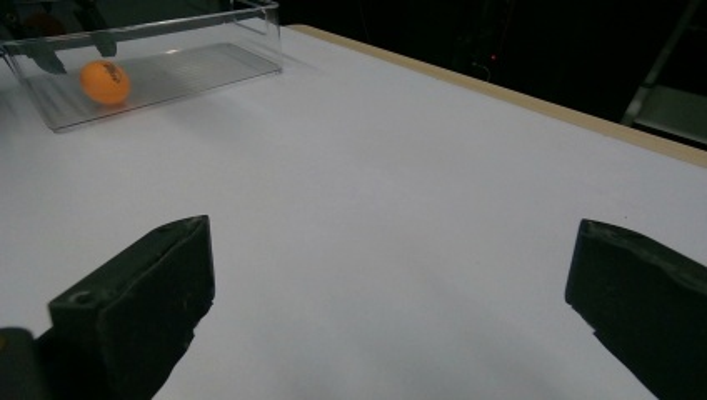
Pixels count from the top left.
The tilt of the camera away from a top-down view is 51 degrees.
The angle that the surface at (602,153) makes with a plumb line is 90 degrees.
